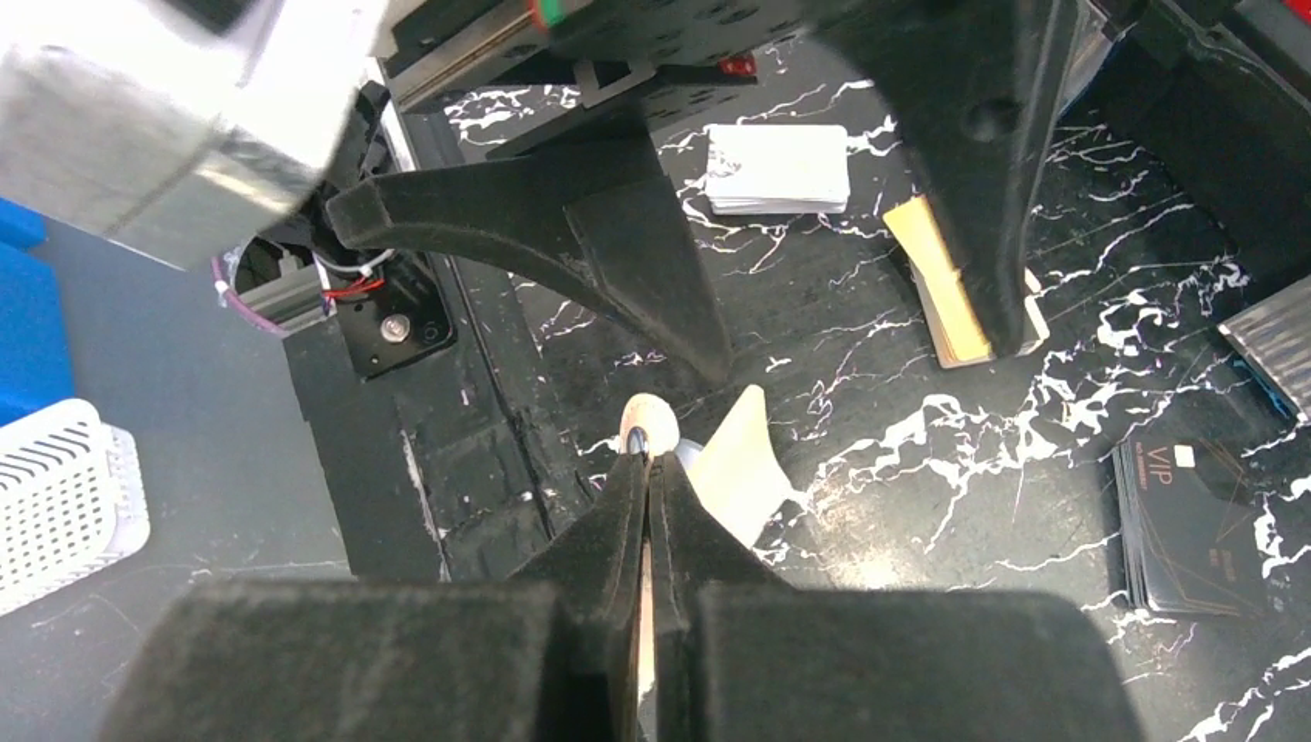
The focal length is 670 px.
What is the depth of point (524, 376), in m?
0.428
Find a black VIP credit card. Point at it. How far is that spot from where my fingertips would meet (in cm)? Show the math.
Where the fingertips would meet: pixel (648, 464), depth ≈ 14.9 cm
Black VIP credit card: pixel (1189, 513), depth ≈ 34.0 cm
Ahead = object depth - fingertip depth = 34.0 - 14.9 = 19.1 cm
Right of the fingertips ≈ 27.5 cm
Down from the fingertips ≈ 5.1 cm
Distance = √(ahead² + right² + down²) = √(19.1² + 27.5² + 5.1²) = 33.9 cm
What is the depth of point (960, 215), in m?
0.122
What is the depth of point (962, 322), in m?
0.384
